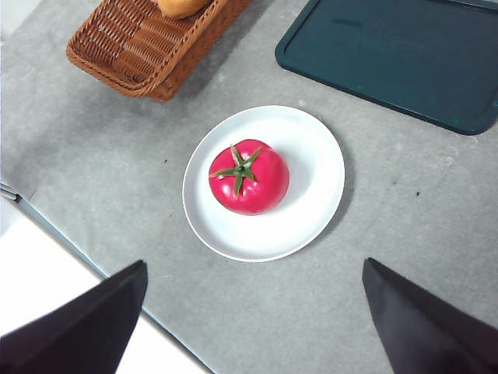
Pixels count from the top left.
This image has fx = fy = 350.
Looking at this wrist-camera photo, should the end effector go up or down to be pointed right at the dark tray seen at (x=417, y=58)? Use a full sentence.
To line up on the dark tray seen at (x=417, y=58), the camera view shows the gripper should go up.

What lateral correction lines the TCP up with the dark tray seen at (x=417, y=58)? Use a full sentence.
Taken left-right from the claw, the dark tray seen at (x=417, y=58) is located 184 millimetres to the right.

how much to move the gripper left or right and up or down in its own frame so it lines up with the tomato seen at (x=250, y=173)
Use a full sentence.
The sideways and vertical offset from the gripper's axis to the tomato seen at (x=250, y=173) is 5 millimetres to the left and 41 millimetres down.

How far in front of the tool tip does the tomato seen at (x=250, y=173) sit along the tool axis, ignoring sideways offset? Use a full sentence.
Moving straight along its axis, the tool tip reaches the level of the tomato seen at (x=250, y=173) after 221 millimetres.

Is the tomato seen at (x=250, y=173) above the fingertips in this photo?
Yes.

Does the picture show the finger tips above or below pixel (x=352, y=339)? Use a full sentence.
The finger tips appear above pixel (x=352, y=339) in the picture.

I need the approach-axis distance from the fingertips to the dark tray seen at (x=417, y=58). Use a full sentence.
The forward distance from the fingertips along the approach axis to the dark tray seen at (x=417, y=58) is 322 millimetres.

